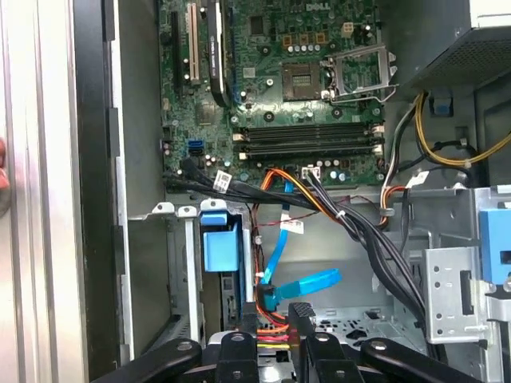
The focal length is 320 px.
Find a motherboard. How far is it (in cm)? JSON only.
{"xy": [267, 79], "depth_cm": 35.3}
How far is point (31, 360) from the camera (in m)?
0.377
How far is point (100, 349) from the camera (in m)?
0.196
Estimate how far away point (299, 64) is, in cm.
35.0
